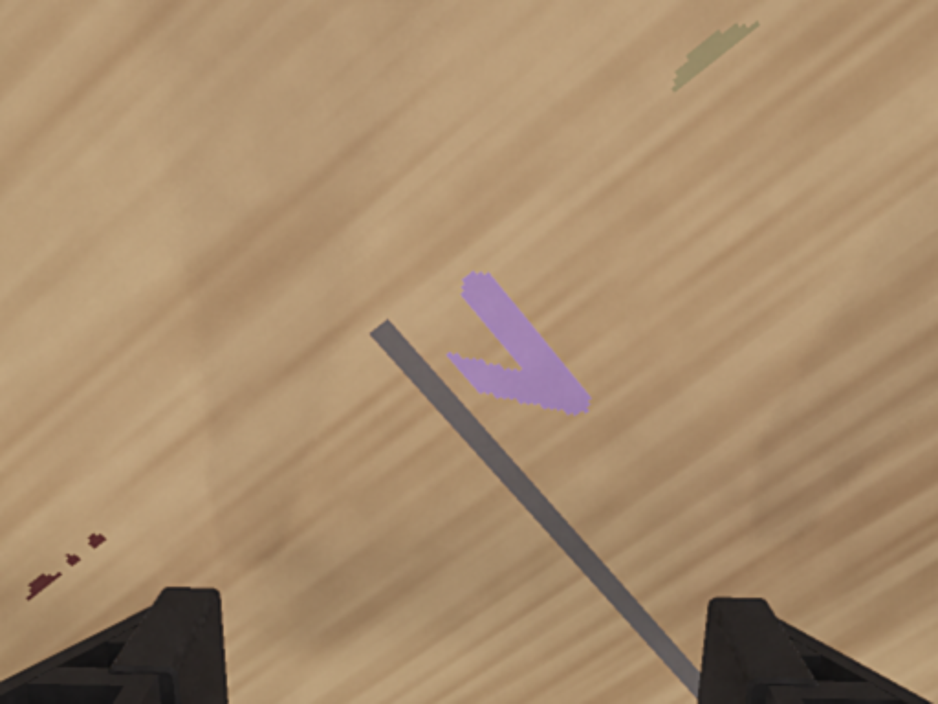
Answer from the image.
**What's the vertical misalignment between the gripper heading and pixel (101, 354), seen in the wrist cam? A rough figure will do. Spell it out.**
Up: four centimetres

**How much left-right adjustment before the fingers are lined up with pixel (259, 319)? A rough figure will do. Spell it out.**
Left: three centimetres

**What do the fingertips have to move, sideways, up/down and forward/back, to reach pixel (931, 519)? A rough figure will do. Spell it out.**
Right: seven centimetres, then up: two centimetres, then forward: one centimetre

